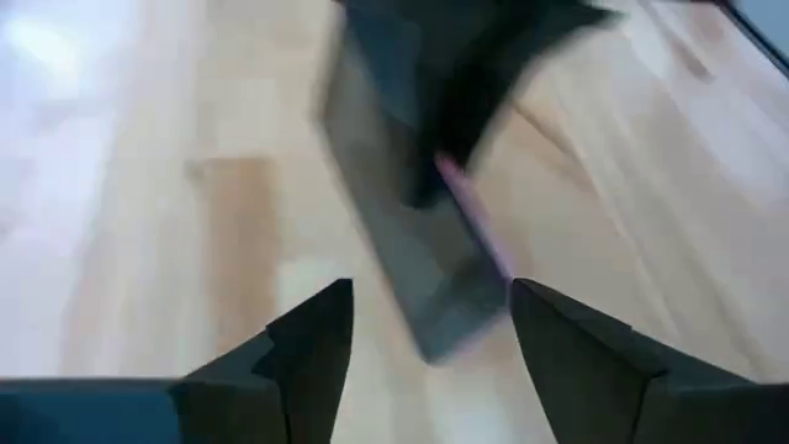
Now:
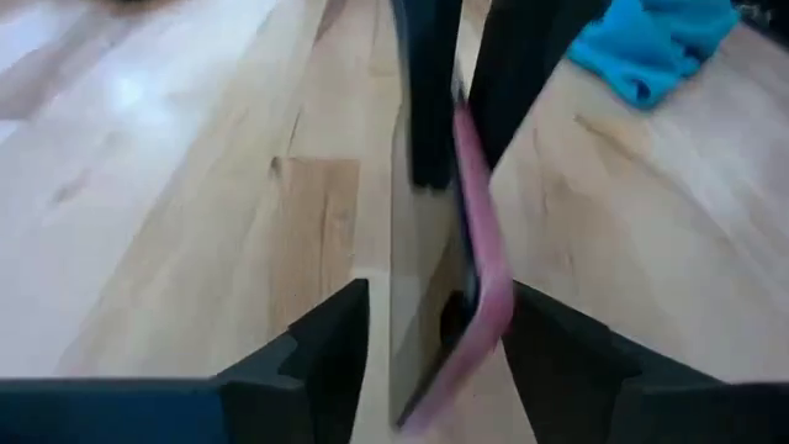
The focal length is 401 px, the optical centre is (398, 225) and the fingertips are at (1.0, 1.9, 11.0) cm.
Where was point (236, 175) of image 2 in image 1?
[156, 186]
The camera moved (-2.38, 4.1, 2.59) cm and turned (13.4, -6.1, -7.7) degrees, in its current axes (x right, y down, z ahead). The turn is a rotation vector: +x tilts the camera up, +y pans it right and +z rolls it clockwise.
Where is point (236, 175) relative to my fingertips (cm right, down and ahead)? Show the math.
Match in image 1: (156, 186)
Lens distortion: small
Without the rotation = (156, 186) rotated by (-13.4, 6.1, 7.7) degrees = (212, 252)
Disparity in y = 252 - 175 = 77 px
Pixels from centre = 252 - 225 = 27 px
Depth = (focal length · move down - pixels from centre · move ahead) / disparity = (401 · 4.1 - 27 · 2.59) / 77 = (1644.1 - 69.93) / 77 = 1574.17 / 77 = 20.4 cm
Right of the camera = (x - centre x) · depth / focal length = (236 - 398) · 20.4 / 401 = -8.2 cm
Down from the camera = (y - centre y) · depth / focal length = (175 - 225) · 20.4 / 401 = -2.5 cm
Offset = (right, down, depth) - fingertips = (-8.2, -2.5, 20.4) - (1.0, 1.9, 11.0) = (-9.2, -4.4, 9.4) cm
Between the fingers? no
